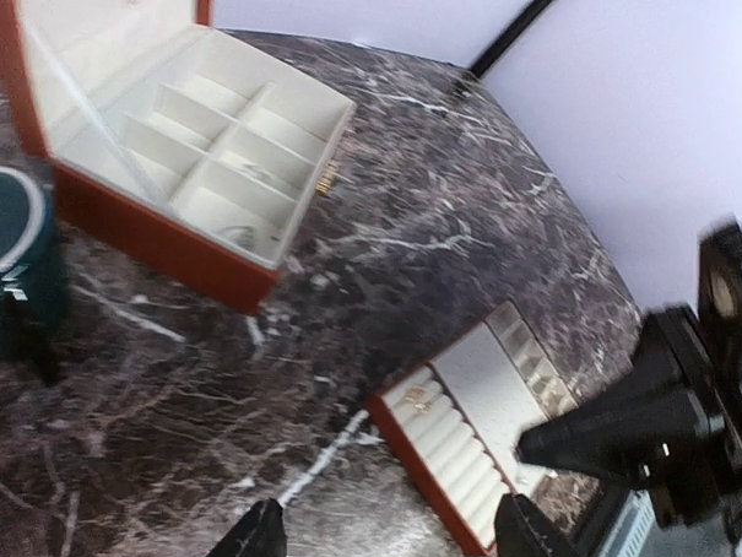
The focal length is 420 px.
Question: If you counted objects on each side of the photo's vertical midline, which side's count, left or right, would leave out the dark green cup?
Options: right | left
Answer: right

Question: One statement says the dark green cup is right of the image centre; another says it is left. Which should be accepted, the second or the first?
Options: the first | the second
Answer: the second

